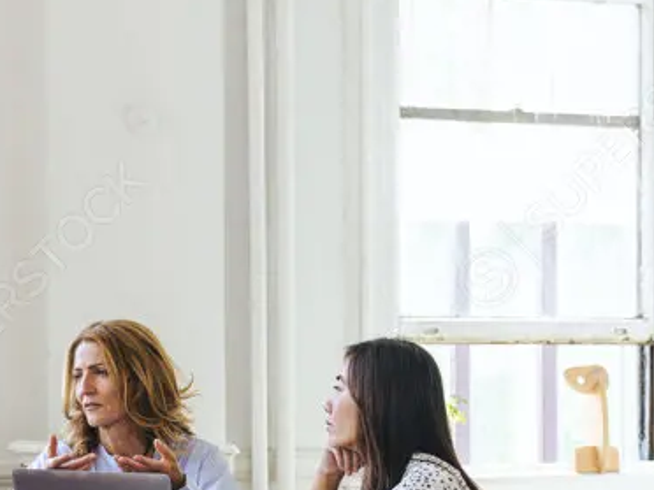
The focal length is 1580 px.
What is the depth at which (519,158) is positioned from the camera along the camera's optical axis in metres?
5.77

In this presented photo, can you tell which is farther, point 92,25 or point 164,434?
point 92,25

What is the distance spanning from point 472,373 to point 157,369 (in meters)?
2.64

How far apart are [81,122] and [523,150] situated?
5.53ft

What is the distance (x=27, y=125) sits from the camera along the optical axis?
498cm

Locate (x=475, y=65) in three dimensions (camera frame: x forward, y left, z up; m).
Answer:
(5.74, -0.51, 0.63)

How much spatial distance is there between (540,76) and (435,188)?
593mm

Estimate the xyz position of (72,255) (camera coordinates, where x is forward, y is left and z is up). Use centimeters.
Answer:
(489, 79, -3)

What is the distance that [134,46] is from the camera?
16.3 ft

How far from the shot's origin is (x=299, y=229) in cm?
522

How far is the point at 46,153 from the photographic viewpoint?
493cm

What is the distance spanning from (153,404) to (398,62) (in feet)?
8.66

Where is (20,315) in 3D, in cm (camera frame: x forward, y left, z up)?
(492, 96, -22)

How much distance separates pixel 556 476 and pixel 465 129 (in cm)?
125

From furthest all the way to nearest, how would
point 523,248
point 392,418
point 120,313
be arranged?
point 523,248 → point 120,313 → point 392,418

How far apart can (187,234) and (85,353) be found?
5.82 ft

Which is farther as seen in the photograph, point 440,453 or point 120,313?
point 120,313

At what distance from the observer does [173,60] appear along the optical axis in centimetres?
498

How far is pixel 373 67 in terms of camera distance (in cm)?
546

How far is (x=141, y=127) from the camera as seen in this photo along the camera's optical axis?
4.93 meters

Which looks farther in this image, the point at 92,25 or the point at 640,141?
the point at 640,141

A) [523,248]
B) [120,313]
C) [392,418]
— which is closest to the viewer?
[392,418]

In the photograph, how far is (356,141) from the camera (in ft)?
17.5
